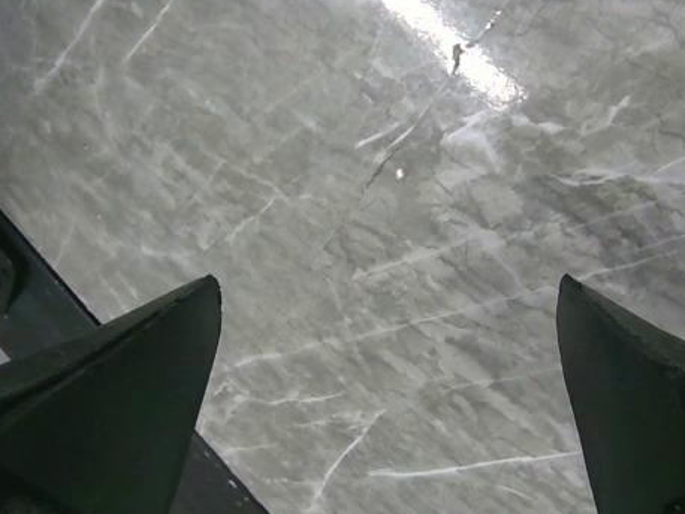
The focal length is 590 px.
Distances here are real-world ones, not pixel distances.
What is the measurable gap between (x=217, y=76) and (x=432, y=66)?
0.112m

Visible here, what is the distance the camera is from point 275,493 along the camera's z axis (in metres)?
0.386

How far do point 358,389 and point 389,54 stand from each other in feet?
0.552

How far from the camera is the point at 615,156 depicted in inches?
7.47

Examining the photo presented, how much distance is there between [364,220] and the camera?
0.261 meters

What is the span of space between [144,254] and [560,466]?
257 millimetres

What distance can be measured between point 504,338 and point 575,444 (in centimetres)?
5.5

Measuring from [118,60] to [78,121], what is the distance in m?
0.059

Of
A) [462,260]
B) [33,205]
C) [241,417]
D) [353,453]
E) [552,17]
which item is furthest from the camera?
[33,205]

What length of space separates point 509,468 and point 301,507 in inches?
6.16

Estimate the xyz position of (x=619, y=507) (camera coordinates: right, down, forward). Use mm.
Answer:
(50, 45, 103)

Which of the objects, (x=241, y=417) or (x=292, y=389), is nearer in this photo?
(x=292, y=389)

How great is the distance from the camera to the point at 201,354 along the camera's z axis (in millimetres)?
141

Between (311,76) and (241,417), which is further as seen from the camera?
(241,417)

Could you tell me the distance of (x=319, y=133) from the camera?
0.257 meters

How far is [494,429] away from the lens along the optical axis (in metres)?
0.266

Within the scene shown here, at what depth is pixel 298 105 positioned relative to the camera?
0.257m

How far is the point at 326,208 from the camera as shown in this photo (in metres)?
0.270

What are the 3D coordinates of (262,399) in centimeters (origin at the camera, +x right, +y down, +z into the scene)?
(-4.6, 8.3, 35.5)

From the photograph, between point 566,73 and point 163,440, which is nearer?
point 163,440

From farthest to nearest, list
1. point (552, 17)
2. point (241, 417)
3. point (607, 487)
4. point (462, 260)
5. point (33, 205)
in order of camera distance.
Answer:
point (33, 205)
point (241, 417)
point (462, 260)
point (552, 17)
point (607, 487)

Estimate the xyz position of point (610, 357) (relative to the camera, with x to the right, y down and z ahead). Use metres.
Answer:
(0.050, 0.019, 0.106)

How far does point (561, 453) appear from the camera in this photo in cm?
25.0
